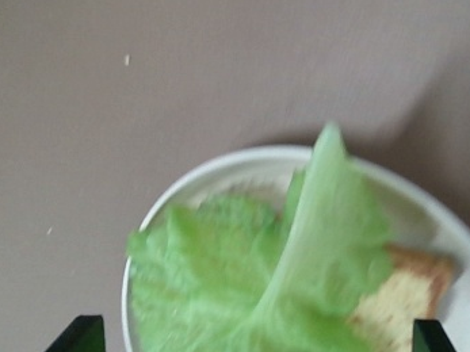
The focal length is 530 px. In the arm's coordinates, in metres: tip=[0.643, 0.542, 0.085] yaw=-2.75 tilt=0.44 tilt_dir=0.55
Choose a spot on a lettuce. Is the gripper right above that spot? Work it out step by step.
Lettuce: pixel (248, 287)
Spot straight below the gripper: (312, 280)
Offset right in the picture ~ -0.030 m
Offset up in the picture ~ -0.010 m
Picture right, in the arm's axes = (cos(yaw), sin(yaw)) = (cos(-2.75), sin(-2.75)) = (-0.924, -0.382)
Picture up, in the arm's axes = (-sin(yaw), cos(yaw)) = (0.382, -0.924)
Move = offset right * picture right + offset up * picture up = -0.030 * (-0.924, -0.382) + (-0.010) * (0.382, -0.924) = (0.024, 0.021) m
New position = tip + move = (0.643, 0.542) + (0.024, 0.021) = (0.667, 0.563) m
Distance to move = sqrt(0.024**2 + 0.021**2) = 0.032 m
Lined up (within 0.02 m)? 0.032 >= 0.02, so no
